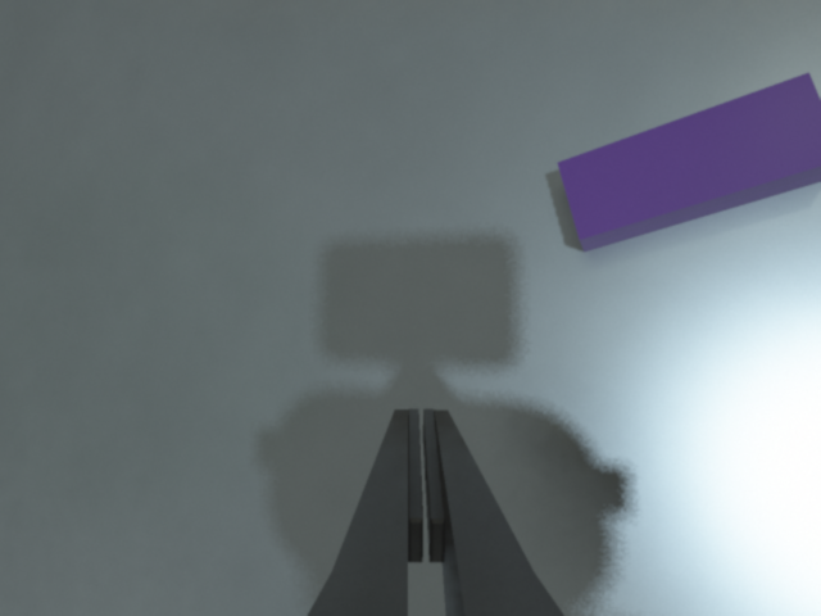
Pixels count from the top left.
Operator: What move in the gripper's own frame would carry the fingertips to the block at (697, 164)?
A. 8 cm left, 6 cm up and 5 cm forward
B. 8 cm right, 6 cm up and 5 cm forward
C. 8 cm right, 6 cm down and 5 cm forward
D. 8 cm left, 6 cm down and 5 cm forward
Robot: B
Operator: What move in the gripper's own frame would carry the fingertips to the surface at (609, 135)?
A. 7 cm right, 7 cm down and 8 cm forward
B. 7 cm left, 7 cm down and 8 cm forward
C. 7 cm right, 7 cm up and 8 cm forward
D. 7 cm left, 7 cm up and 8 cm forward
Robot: C
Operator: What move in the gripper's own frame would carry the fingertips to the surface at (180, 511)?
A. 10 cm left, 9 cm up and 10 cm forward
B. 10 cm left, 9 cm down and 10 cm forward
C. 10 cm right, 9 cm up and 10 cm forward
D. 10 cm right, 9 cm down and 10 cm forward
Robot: B
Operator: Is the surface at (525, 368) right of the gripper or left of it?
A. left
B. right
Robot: B
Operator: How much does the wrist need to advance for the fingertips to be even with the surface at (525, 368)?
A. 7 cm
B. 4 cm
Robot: A
